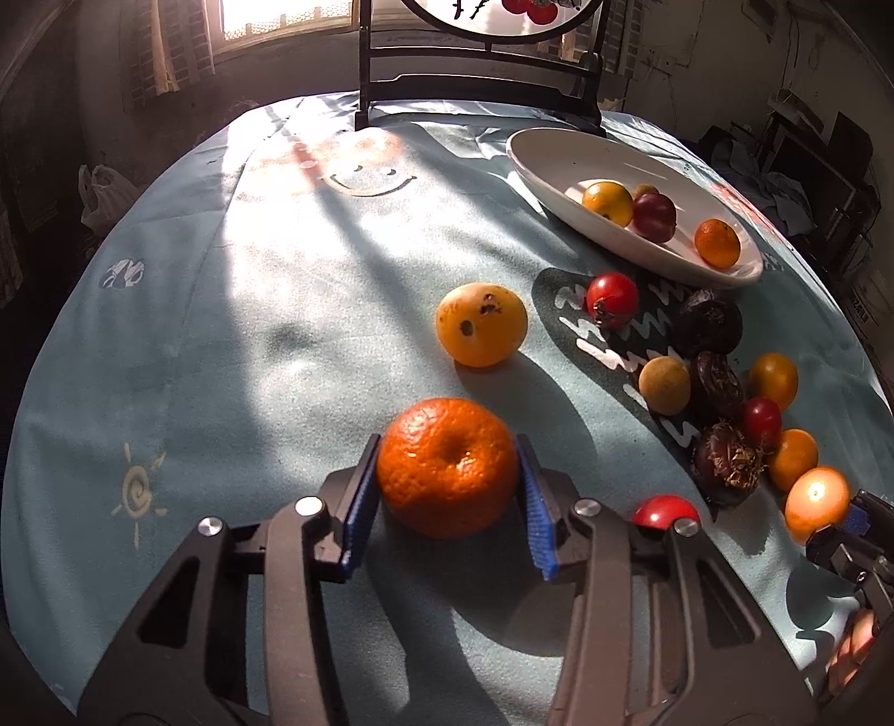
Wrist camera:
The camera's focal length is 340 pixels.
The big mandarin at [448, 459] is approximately 4.3 cm in width.
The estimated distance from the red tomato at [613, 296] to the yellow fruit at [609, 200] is 8.3 cm.
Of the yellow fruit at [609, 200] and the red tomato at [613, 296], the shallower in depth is the red tomato.
